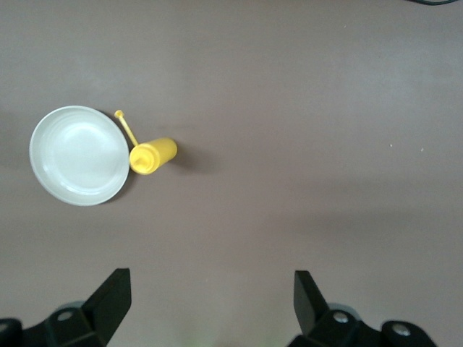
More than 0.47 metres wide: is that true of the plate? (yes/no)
no
